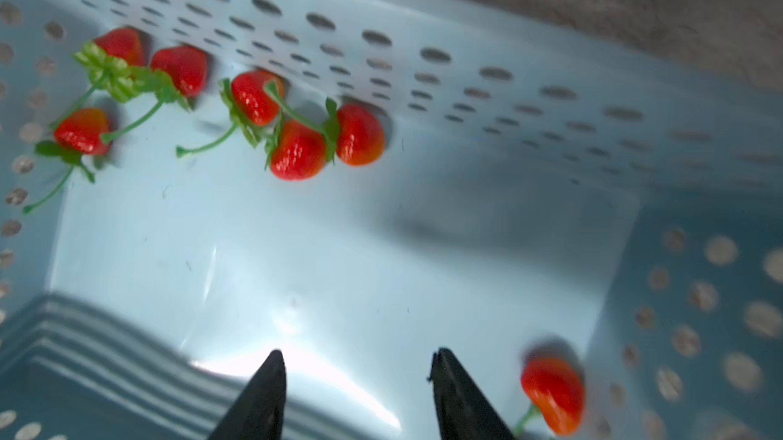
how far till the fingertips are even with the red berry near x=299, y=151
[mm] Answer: ~67 mm
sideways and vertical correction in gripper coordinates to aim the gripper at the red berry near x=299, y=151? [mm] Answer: left: 29 mm, up: 43 mm
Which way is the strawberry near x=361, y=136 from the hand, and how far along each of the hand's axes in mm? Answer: left: 2 mm, up: 49 mm, forward: 69 mm
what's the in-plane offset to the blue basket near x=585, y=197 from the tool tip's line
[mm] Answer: right: 97 mm, up: 26 mm
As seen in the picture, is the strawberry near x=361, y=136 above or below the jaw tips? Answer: above
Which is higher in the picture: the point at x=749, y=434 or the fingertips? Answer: the fingertips
